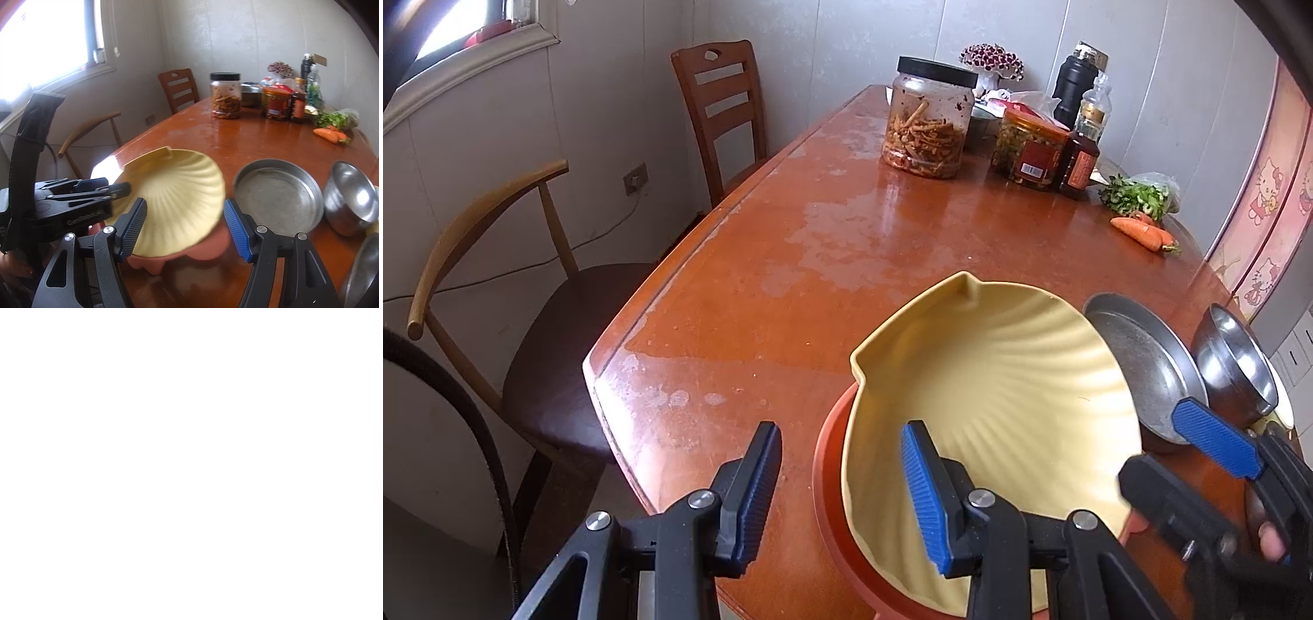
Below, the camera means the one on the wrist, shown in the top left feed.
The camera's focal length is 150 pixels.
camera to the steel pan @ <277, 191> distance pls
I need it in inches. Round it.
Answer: 7 inches
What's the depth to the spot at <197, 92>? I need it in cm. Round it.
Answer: 129 centimeters
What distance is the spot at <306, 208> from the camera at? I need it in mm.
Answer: 149 millimeters
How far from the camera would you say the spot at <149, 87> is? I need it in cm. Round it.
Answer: 116 centimeters
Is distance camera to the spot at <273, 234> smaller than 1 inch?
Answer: No
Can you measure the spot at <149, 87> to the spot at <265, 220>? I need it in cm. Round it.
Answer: 132 centimeters
